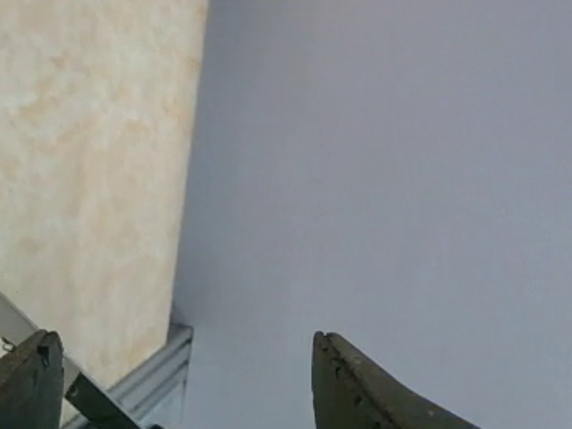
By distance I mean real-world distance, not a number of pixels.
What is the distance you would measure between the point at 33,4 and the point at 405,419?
415 millimetres

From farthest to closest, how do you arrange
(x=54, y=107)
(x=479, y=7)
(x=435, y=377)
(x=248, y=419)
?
(x=248, y=419) → (x=435, y=377) → (x=479, y=7) → (x=54, y=107)

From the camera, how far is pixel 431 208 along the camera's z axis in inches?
31.48

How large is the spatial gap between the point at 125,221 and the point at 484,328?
41.6cm

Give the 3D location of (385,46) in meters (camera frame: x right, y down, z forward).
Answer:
(0.102, -0.178, 0.788)

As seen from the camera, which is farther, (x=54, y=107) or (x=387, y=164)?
(x=387, y=164)

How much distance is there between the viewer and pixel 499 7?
0.759 meters

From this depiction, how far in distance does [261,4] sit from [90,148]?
342mm

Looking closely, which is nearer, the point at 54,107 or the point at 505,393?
the point at 54,107

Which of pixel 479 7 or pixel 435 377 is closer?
pixel 479 7

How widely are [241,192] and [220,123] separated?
85mm

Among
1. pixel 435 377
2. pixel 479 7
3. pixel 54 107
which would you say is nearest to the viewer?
pixel 54 107

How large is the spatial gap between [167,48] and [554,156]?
0.406 meters

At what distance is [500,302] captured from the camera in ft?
2.613

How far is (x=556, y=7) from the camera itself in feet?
2.452

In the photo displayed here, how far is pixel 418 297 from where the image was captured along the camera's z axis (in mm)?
817

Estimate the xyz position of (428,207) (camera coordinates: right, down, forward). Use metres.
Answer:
(0.151, -0.007, 0.801)

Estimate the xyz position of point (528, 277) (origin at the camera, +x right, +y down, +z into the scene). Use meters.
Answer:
(0.252, 0.068, 0.786)

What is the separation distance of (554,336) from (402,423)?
0.747 m

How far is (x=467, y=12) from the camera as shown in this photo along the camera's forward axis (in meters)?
0.766

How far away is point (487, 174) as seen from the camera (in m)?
0.782

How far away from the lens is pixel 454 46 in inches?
30.44

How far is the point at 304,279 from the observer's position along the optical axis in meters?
0.844
